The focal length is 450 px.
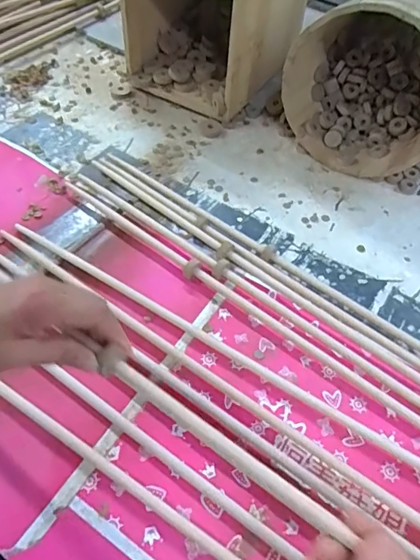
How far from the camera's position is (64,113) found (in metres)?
0.722

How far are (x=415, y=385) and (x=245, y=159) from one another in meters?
0.389

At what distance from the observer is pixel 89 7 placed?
0.869 meters

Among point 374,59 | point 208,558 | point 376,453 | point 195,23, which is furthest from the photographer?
point 195,23

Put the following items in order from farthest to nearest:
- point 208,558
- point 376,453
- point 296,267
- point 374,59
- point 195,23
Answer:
1. point 195,23
2. point 374,59
3. point 296,267
4. point 376,453
5. point 208,558

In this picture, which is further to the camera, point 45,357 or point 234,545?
point 234,545

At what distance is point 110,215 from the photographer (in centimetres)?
60.1

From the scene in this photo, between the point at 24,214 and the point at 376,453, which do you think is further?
the point at 24,214

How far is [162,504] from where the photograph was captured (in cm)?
40.7

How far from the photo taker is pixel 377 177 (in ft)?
2.129

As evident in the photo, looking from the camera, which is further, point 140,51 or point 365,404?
point 140,51

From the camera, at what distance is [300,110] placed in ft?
2.200

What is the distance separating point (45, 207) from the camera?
1.961ft

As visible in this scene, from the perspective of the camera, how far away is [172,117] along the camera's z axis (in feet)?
2.381

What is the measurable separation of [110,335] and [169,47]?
0.613 metres

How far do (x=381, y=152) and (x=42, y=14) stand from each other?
67.9 centimetres

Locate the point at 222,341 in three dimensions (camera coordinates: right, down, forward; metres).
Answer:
(0.014, 0.067, 0.503)

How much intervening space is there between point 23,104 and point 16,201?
238 millimetres

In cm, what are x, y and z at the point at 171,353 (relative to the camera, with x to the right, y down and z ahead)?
(-4.1, 7.7, 48.9)

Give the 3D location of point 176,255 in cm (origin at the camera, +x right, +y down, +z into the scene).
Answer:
(-4.1, -3.0, 55.2)

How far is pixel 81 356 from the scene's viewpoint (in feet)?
1.138

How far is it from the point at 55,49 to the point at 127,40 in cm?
20.9

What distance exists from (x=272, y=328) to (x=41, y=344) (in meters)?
0.263
